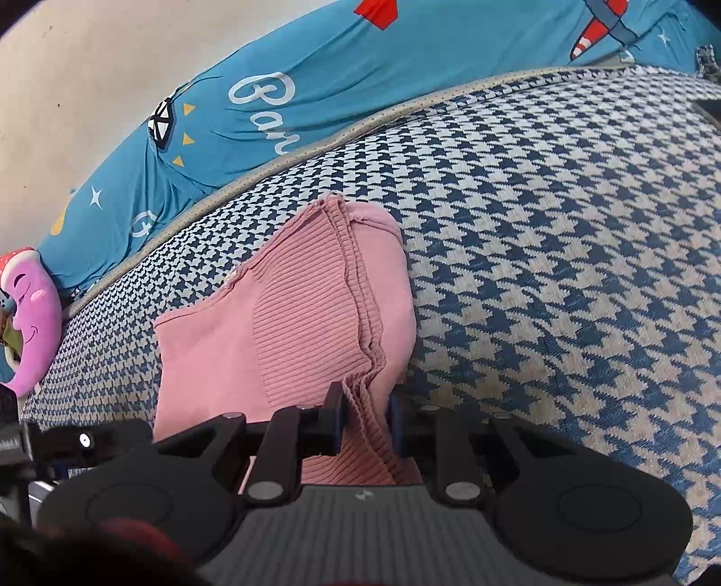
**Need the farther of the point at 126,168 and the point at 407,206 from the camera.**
point at 126,168

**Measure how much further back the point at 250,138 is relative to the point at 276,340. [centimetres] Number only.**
19.9

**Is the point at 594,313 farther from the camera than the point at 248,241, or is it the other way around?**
point at 248,241

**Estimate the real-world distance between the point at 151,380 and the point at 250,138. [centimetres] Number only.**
31.0

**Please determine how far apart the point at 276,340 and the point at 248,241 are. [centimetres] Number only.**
18.1

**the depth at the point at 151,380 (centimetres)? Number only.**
27.0

